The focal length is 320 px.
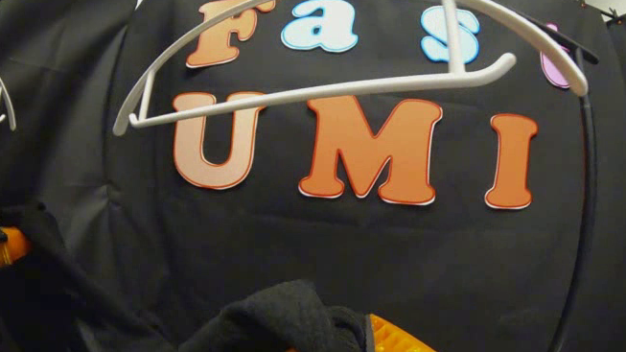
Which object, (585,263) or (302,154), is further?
(302,154)

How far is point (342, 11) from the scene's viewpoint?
83.5 cm

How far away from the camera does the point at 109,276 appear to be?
81.1 cm

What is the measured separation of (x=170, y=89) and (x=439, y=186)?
0.90 m

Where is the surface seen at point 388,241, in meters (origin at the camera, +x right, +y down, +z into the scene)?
(0.193, 0.192, 0.763)

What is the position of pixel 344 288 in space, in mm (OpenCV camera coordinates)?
(77, 336, 761)

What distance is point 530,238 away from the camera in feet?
2.26

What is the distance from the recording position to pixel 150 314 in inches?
32.72

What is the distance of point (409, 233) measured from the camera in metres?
0.76

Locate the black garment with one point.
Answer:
(270, 328)

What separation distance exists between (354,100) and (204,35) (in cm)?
57.1

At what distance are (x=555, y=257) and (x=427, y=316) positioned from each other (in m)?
0.43

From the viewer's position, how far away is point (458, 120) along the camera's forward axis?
779mm

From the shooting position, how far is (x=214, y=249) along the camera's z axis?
85.8 centimetres

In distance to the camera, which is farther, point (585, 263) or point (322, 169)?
point (322, 169)

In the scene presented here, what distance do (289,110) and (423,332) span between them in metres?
0.80

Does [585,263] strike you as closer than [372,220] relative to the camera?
Yes

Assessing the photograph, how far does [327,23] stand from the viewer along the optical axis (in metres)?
0.85
